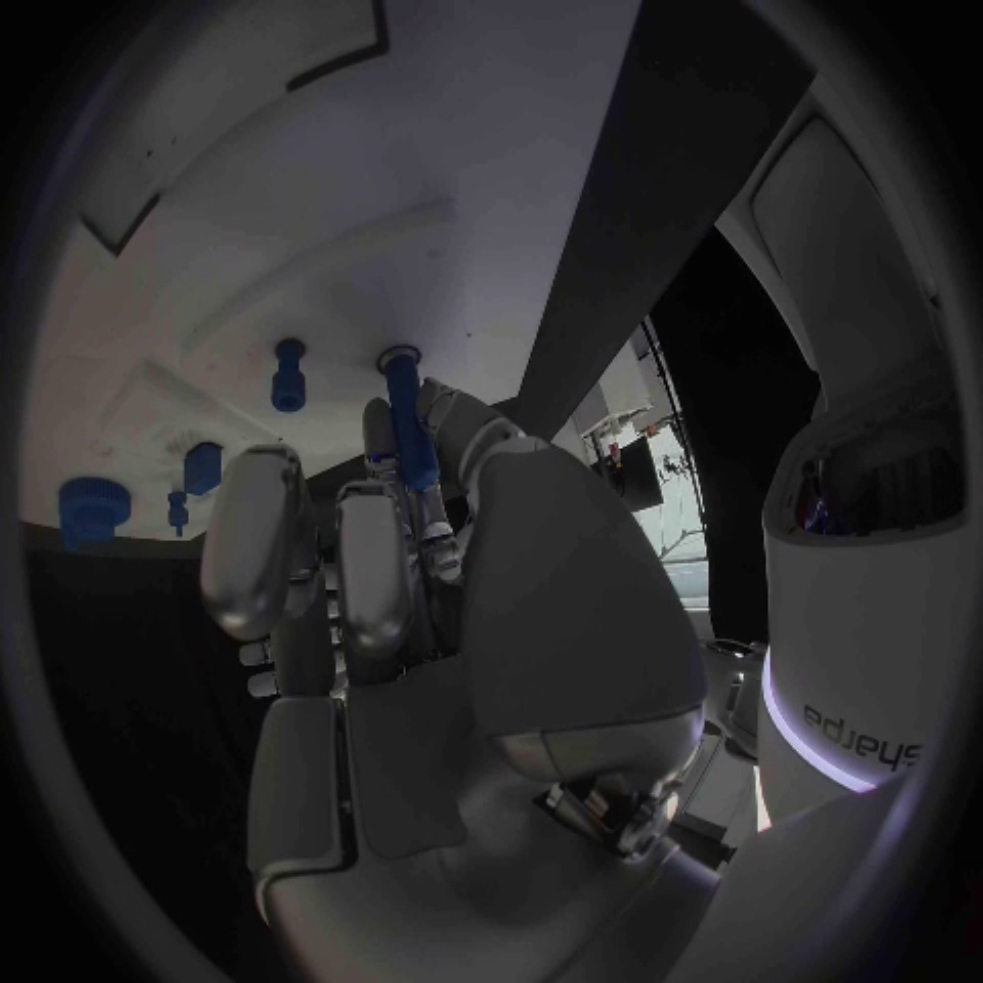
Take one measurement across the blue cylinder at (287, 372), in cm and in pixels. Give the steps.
True size ≈ 2.2 cm
Opposite edges: (287, 340), (287, 412)
Apparent size = 412 - 340 = 72 px
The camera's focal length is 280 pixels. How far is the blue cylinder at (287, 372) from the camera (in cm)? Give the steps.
Distance from the camera = focal length * true size / apparent size = 280 * 2.2 / 72 = 8.6 cm
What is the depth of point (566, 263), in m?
0.114
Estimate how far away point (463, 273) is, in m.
0.096
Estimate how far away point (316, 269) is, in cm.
6.6
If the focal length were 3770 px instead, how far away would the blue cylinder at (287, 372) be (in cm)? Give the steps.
Distance from the camera = focal length * true size / apparent size = 3770 * 2.2 / 72 = 115.2 cm
